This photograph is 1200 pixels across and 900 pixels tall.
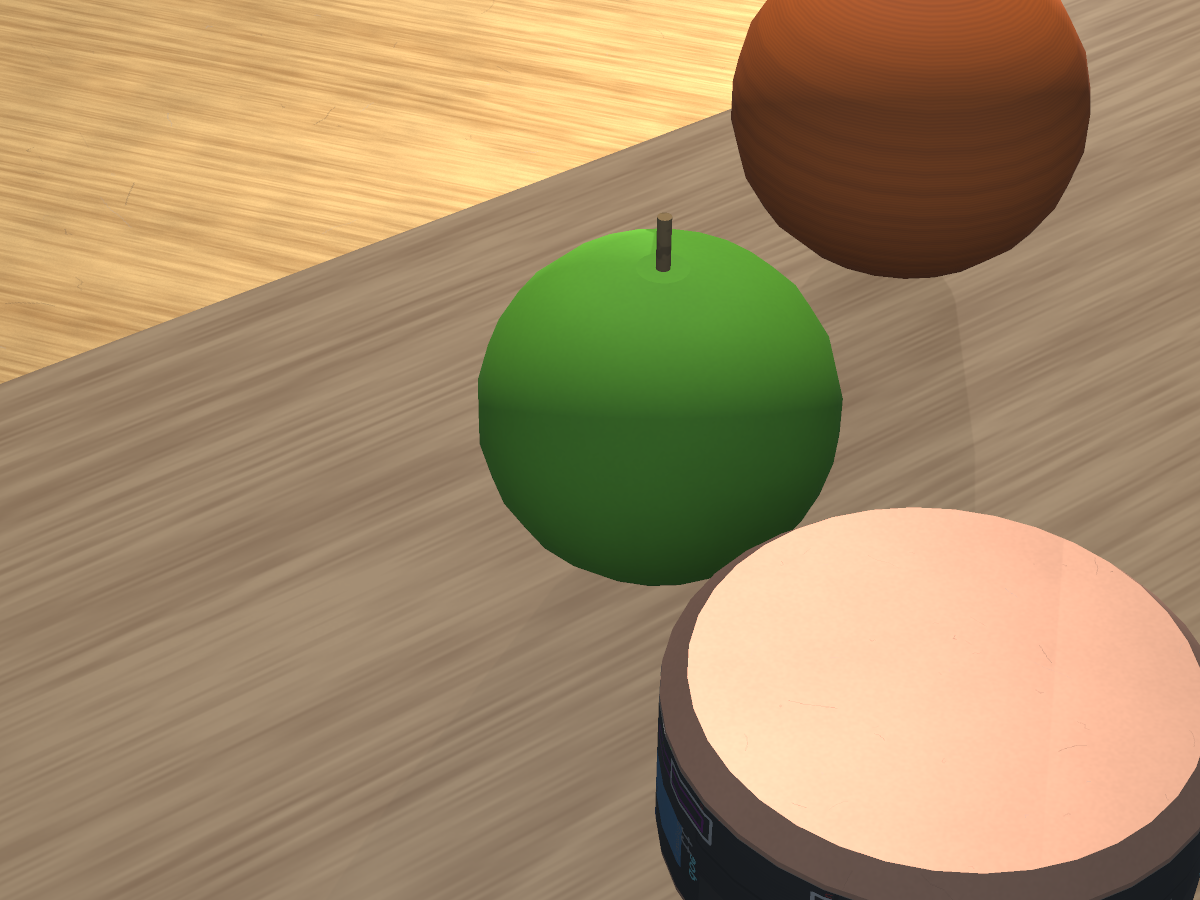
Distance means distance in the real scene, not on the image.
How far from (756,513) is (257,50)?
927 millimetres

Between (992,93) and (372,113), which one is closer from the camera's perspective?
(992,93)

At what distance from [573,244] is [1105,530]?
136 millimetres

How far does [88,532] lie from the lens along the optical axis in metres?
0.415

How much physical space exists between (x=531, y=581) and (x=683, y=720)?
0.079m

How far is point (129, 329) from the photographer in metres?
1.045

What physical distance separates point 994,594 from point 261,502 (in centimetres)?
14.3

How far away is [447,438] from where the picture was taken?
0.438 m

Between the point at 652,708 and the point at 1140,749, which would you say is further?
the point at 652,708

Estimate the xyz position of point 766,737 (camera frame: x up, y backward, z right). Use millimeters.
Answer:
(-42, -328, 24)

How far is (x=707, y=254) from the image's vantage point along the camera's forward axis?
0.384 m

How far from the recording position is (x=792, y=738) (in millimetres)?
328

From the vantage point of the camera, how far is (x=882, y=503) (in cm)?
42.4

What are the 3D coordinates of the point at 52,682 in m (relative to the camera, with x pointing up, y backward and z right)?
(-0.039, -0.385, -0.093)

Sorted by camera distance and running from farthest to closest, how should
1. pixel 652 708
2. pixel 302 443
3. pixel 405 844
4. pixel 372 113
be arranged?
1. pixel 372 113
2. pixel 302 443
3. pixel 652 708
4. pixel 405 844

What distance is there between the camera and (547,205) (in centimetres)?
50.2

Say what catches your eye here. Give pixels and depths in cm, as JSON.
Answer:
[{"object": "can", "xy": [928, 720], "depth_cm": 33.1}]

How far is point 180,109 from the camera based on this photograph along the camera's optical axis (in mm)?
1200
